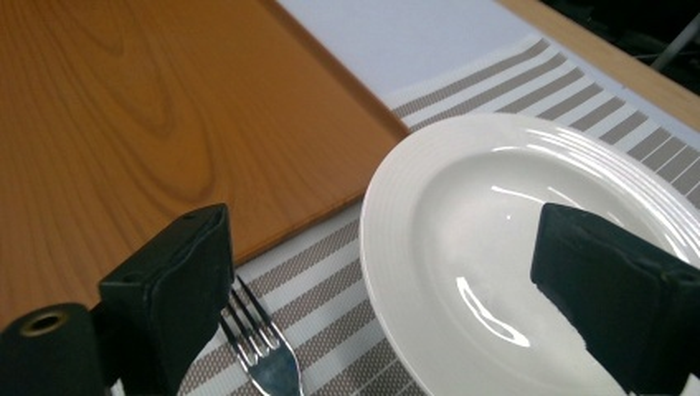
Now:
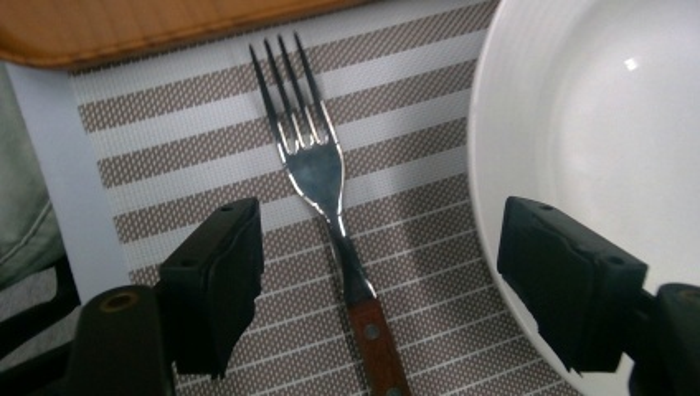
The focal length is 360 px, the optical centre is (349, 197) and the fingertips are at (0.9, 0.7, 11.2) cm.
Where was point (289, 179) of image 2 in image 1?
[256, 387]
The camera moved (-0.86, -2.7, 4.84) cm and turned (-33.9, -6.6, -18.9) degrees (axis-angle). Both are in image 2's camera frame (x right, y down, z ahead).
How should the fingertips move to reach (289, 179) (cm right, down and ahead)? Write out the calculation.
In image 1: (256, 387)
Lens distortion: small
Corrected for the turn = (256, 387) rotated by (33.9, 6.6, 18.9) degrees = (289, 132)
Shift in y = 132 - 179 = -47 px
Pixels from centre = 132 - 197 = -65 px
Depth = (focal length × move down - pixels from centre × move ahead) / shift = (360 × (-2.7) - (-65) × 4.84) / (-47) = (-972 - (-314.6)) / (-47) = -657.4 / (-47) = 14.0 cm
Right of the camera = (x - centre x) × depth / focal length = (289 - 349) × 14.0 / 360 = -2.3 cm
Down from the camera = (y - centre y) × depth / focal length = (179 - 197) × 14.0 / 360 = -0.7 cm
Offset = (right, down, depth) - fingertips = (-2.3, -0.7, 14.0) - (0.9, 0.7, 11.2) = (-3.2, -1.4, 2.8) cm
Between the fingers? no
